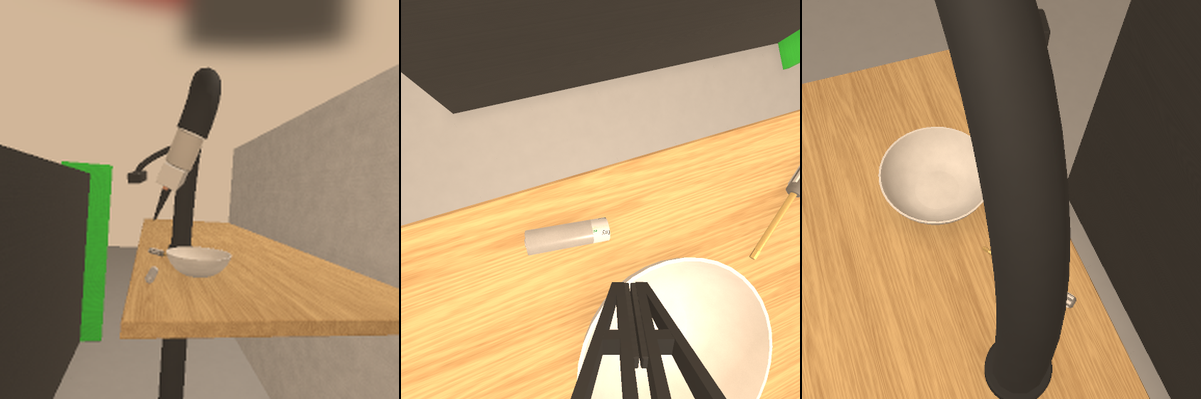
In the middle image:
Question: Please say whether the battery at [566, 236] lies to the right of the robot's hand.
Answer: no

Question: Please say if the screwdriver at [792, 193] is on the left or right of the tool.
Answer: right

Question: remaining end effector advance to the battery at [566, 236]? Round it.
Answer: 0.10 m

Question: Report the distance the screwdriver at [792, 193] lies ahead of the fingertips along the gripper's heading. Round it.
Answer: 0.17 m

